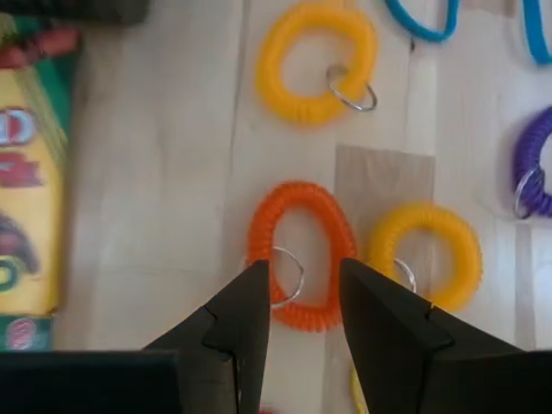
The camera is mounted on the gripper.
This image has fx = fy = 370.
Question: Tell me which of the point at [483, 332] and the point at [179, 104] sits nearer to the lens.
Answer: the point at [483, 332]

Question: Find the depth of the point at [350, 320].
Answer: approximately 3.7 inches

Question: Tell me the distance between the point at [304, 285] and the point at [93, 204].
Answer: approximately 3.3 inches

Question: Find the distance between the point at [247, 161] and the camera.
Answer: approximately 5.7 inches

